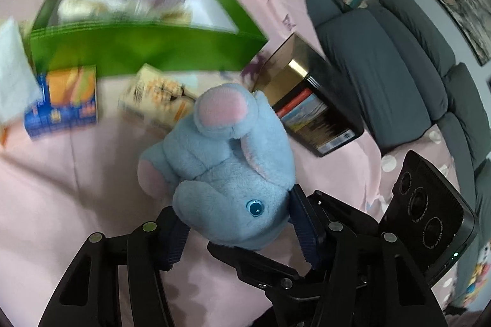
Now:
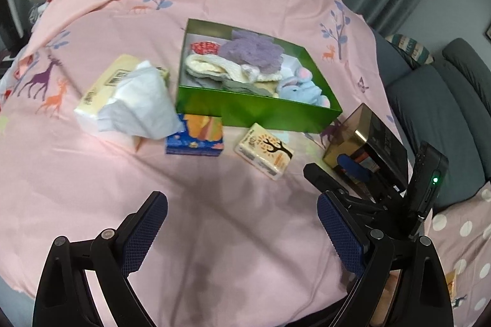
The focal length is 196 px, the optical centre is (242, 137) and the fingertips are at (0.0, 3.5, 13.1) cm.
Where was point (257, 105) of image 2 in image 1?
[148, 42]
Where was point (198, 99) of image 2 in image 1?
[68, 50]
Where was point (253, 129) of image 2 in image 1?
[141, 73]
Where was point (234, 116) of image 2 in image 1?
[118, 63]
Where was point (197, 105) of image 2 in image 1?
[63, 58]
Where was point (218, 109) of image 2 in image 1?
[94, 56]
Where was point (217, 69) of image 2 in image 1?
[95, 7]
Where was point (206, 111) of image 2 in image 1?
[75, 62]
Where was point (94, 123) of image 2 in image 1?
out of view
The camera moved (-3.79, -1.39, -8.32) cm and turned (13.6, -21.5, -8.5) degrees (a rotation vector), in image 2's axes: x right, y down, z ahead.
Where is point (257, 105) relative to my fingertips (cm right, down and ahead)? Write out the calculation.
Match in image 1: (148, 42)
Lens distortion: too large to triangulate
Estimated depth ≈ 26.3 cm
Right of the camera = (x - centre x) · depth / focal length = (257 - 242) · 26.3 / 196 = 2.0 cm
Down from the camera = (y - centre y) · depth / focal length = (105 - 137) · 26.3 / 196 = -4.3 cm
Offset = (right, down, depth) - fingertips = (2.0, -4.3, 26.3) - (0.0, 3.5, 13.1) = (2.0, -7.8, 13.2) cm
If I closed now, would that point be between the fingertips? no
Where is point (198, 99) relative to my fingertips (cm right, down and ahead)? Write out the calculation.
Match in image 1: (68, 50)
Lens distortion: too large to triangulate
Estimated depth ≈ 23.6 cm
Right of the camera ≈ -5.5 cm
Down from the camera ≈ -4.7 cm
Offset = (right, down, depth) - fingertips = (-5.5, -4.7, 23.6) - (0.0, 3.5, 13.1) = (-5.5, -8.2, 10.5) cm
If I closed now, would that point be between the fingertips? no
